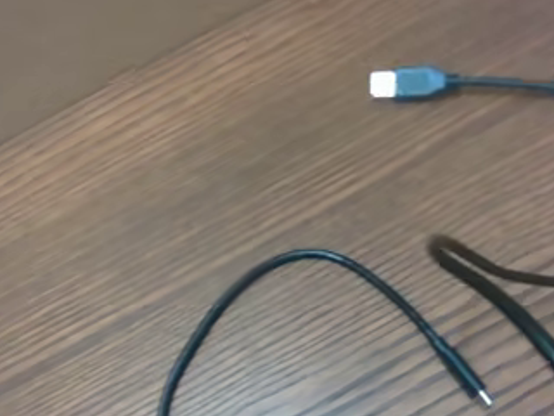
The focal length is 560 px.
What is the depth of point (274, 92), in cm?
35.0
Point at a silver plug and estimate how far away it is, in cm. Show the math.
Position in the image: (407, 85)
Edges: (369, 88), (449, 79)
Size in the image = sqrt((449 - 369)**2 + (88 - 79)**2) = 81 px
Physical size ~ 4.5 cm
Distance = focal length * physical size / size in the image = 560 * 4.5 / 81 = 31.1 cm
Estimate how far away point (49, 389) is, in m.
0.300
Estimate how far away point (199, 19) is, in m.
0.378
